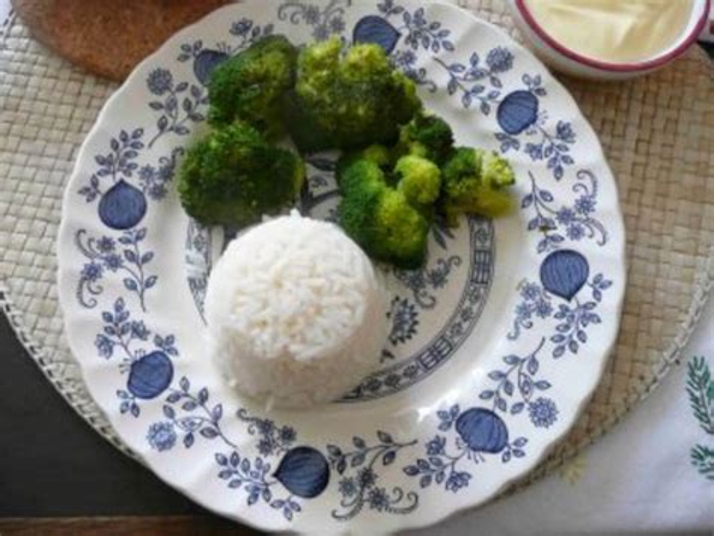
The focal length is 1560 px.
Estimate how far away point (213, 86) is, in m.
0.74
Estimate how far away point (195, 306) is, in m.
0.73
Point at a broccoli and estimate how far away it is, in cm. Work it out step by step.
Pixel: (347, 98)
Endpoints: (285, 104), (414, 92)
Apparent size = √((414 − 285)² + (104 − 92)²) = 130 px
Physical size ≈ 6.2 cm
Distance = focal length × physical size ÷ apparent size = 1560 × 6.2 ÷ 130 = 74.4 cm
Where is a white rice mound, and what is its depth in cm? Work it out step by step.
Pixel: (295, 313)
Endpoints: (285, 216), (305, 407)
Apparent size = √((305 − 285)² + (407 − 216)²) = 192 px
Physical size ≈ 8.6 cm
Distance = focal length × physical size ÷ apparent size = 1560 × 8.6 ÷ 192 = 69.9 cm
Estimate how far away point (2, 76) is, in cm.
79.2
